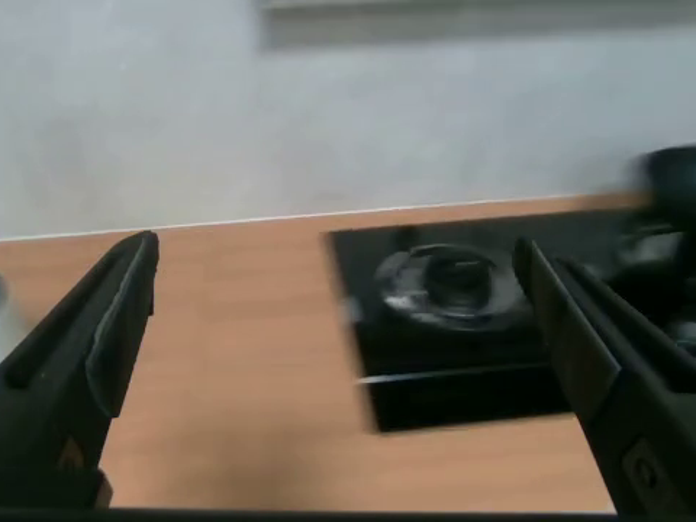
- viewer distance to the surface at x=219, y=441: 479mm
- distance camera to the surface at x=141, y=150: 792mm
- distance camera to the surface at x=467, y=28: 784mm
